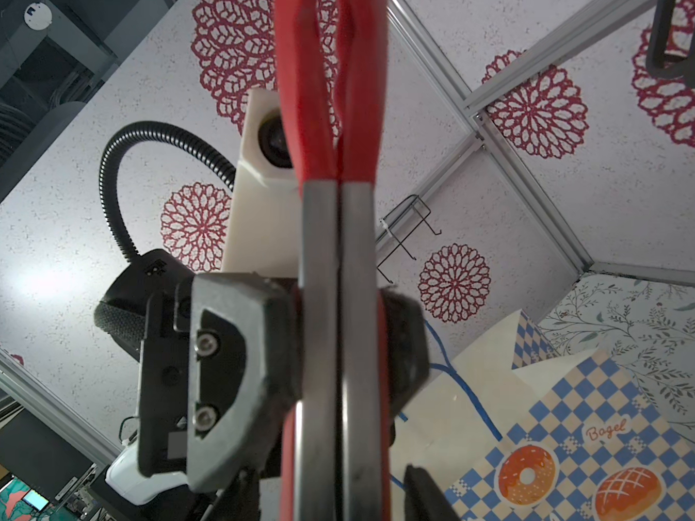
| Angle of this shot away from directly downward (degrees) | 81 |
